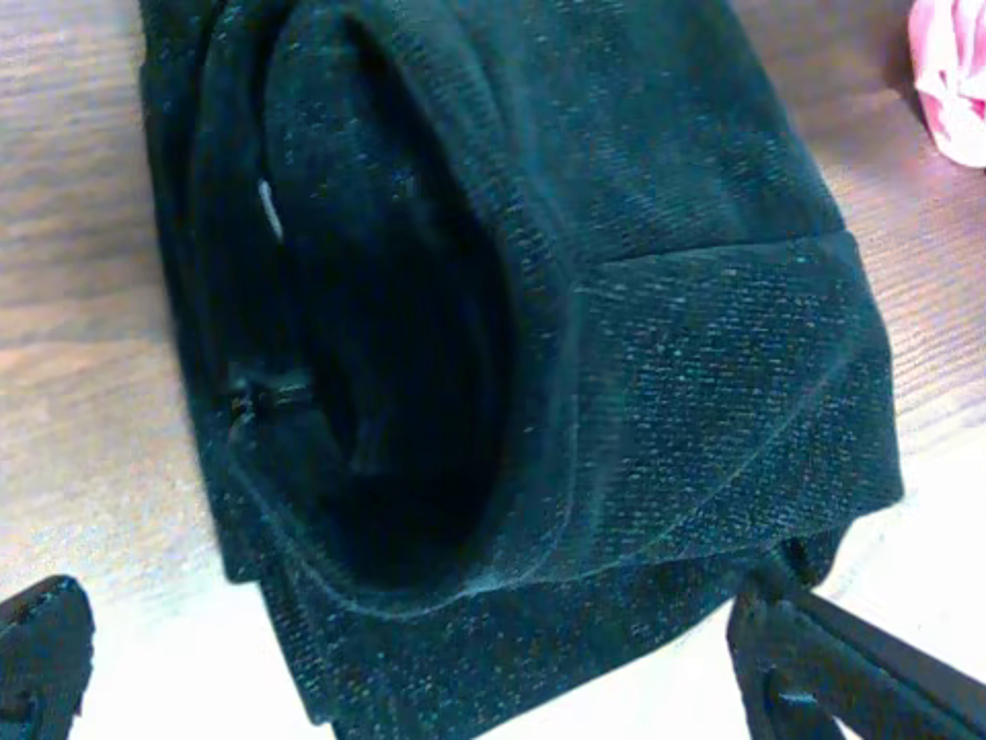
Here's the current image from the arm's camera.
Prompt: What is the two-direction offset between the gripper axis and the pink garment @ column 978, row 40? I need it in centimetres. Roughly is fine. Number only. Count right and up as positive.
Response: (+30, +8)

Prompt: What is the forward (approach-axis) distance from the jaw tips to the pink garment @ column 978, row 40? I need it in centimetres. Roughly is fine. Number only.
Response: 31

